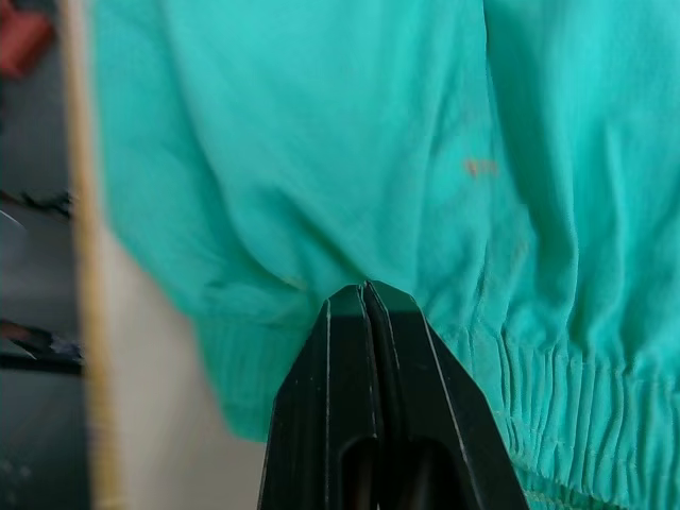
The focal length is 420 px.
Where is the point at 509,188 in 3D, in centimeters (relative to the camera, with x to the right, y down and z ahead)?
(4.7, -1.8, 11.5)

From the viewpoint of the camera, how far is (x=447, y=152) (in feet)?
0.371

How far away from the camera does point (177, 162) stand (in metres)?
0.111

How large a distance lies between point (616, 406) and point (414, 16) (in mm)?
119

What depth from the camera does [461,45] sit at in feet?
0.391

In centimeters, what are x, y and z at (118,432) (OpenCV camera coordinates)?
(-6.3, 5.0, 11.5)

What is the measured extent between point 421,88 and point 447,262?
0.162 ft

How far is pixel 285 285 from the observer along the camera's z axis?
0.103 m

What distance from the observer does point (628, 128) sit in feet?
0.377

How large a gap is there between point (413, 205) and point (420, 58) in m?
0.044

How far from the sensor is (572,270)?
10.8 centimetres

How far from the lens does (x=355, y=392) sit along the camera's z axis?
6.1cm

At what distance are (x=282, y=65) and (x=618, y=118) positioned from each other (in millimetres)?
95

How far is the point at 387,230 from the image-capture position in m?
0.107

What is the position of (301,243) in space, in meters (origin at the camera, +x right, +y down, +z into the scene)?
(-0.010, -0.002, 0.105)

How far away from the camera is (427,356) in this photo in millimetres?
67

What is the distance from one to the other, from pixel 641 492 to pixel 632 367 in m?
0.029
